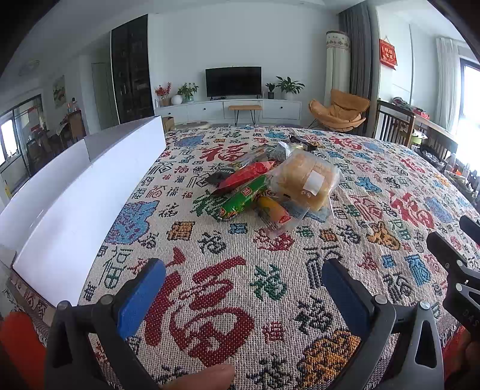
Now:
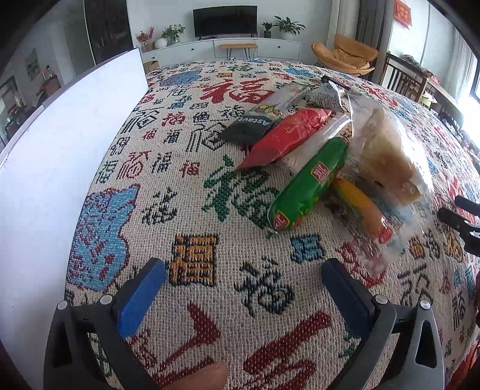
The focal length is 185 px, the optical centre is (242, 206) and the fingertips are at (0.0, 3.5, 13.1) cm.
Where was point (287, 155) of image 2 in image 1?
[237, 187]
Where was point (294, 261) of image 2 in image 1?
[229, 233]
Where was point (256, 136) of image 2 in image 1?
[224, 179]
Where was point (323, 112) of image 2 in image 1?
[268, 163]
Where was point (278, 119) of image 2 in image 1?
[238, 169]
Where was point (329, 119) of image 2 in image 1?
[273, 167]
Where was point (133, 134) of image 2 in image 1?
[156, 175]
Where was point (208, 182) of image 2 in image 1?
[195, 201]
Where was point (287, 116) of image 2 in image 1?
[243, 167]
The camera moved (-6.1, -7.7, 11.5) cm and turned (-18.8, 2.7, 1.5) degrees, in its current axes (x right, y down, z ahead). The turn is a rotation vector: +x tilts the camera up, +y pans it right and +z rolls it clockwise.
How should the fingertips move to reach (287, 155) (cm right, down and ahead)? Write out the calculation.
Same point in image 1: (237, 187)
Lens distortion: small
Corrected for the turn = (237, 187) rotated by (18.8, -2.7, -1.5) degrees = (226, 121)
Parallax in x = 226 - 287 = -61 px
Pixels from centre = 226 - 242 = -16 px
Depth = (focal length * move right - pixels from centre * move ahead) / parallax = (185 * (-6.1) - (-16) * 11.5) / (-61) = (-1128.5 - (-184)) / (-61) = -944.5 / (-61) = 15.5 cm
Right of the camera: about 3.9 cm
Down from the camera: about -4.5 cm
Offset = (right, down, depth) - fingertips = (3.9, -4.5, 15.5) - (0.0, 3.5, 13.1) = (3.9, -8.0, 2.4) cm
Between the fingers? no
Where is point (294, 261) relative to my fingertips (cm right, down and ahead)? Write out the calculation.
Same point in image 1: (229, 233)
Lens distortion: small
Corrected for the turn = (229, 233) rotated by (18.8, -2.7, -1.5) degrees = (220, 172)
Parallax in y = 172 - 261 = -89 px
Pixels from centre = 172 - 206 = -34 px
Depth = (focal length * move down - pixels from centre * move ahead) / parallax = (185 * (-7.7) - (-34) * 11.5) / (-89) = (-1424.5 - (-391)) / (-89) = -1033.5 / (-89) = 11.6 cm
Right of the camera: about 3.4 cm
Down from the camera: about 3.6 cm
Offset = (right, down, depth) - fingertips = (3.4, 3.6, 11.6) - (0.0, 3.5, 13.1) = (3.4, 0.1, -1.5) cm
Between the fingers? maybe
